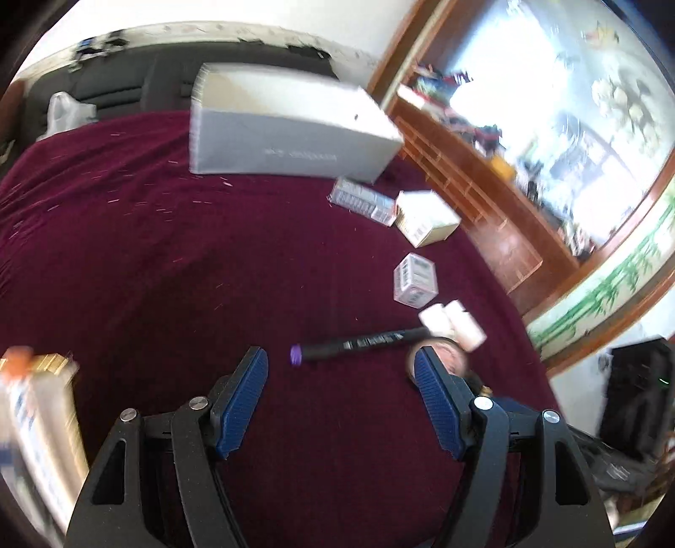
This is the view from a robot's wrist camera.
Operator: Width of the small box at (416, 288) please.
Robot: My estimate is 48 mm.
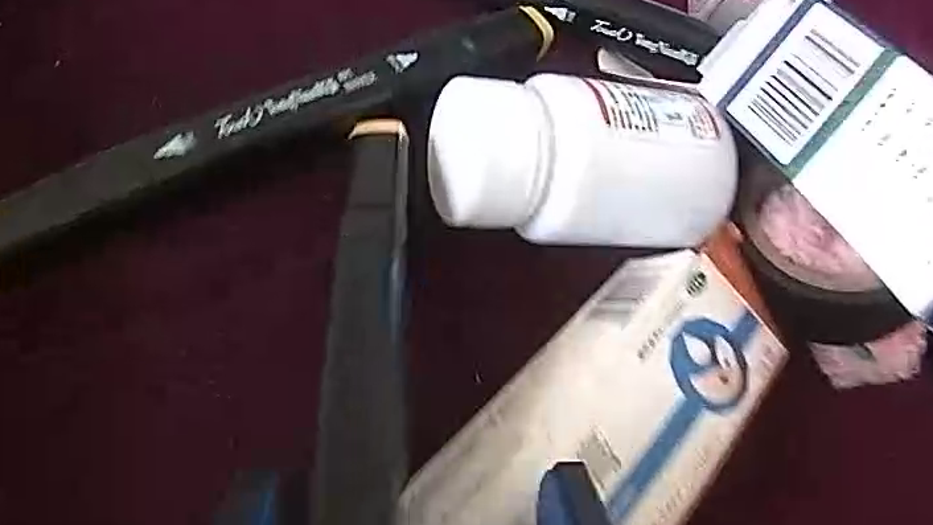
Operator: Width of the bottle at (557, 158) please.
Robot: My estimate is 34 mm.
